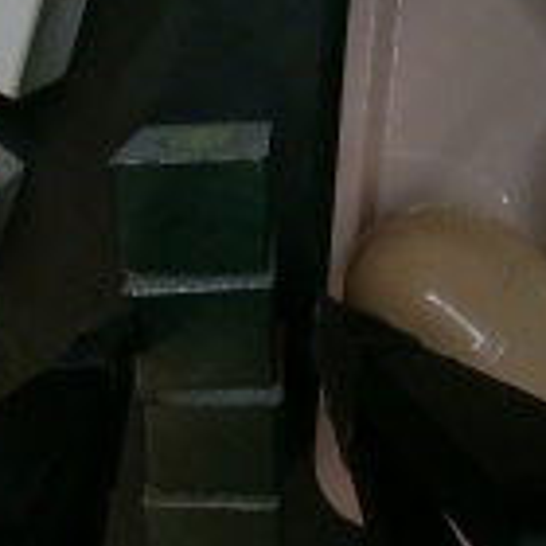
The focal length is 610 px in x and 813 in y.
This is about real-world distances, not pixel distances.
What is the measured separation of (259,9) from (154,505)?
0.101 m

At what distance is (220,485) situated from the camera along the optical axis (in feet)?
0.507

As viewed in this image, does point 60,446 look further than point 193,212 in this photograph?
No

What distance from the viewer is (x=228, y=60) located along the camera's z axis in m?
0.167

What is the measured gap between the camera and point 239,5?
164mm

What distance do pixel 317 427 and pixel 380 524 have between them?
6.8 centimetres

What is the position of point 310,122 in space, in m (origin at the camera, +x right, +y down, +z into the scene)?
(0.010, -0.031, 0.170)

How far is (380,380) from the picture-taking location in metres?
0.110

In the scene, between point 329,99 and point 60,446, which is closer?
point 60,446

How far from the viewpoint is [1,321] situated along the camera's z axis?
190 millimetres

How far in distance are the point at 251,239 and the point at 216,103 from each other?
46mm

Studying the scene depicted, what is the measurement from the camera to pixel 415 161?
170 mm

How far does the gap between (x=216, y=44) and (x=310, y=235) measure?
4.8 cm

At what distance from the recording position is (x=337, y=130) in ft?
0.560

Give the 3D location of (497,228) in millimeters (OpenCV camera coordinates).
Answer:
(52, -8, 152)

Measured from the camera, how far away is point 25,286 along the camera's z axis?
0.187 m

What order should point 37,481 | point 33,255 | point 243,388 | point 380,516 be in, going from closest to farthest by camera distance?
point 37,481 < point 380,516 < point 243,388 < point 33,255

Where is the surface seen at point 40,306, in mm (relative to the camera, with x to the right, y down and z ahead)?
(-74, 8, 188)

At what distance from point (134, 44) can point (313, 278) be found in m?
0.072

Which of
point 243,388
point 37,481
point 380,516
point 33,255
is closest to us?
point 37,481

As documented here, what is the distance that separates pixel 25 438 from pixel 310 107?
10.8 centimetres

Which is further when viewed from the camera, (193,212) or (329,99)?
(329,99)

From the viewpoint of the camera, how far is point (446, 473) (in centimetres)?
9.0
